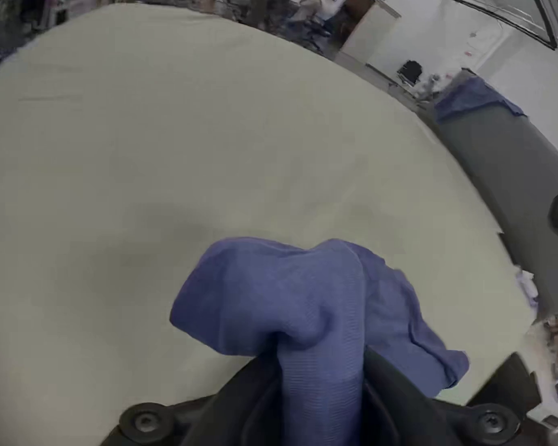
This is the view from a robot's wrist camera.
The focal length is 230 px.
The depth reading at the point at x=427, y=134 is 1029 mm.
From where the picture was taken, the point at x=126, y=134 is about 258 mm away.
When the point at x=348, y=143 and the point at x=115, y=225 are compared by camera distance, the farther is the point at x=348, y=143.
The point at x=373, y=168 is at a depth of 470 mm.
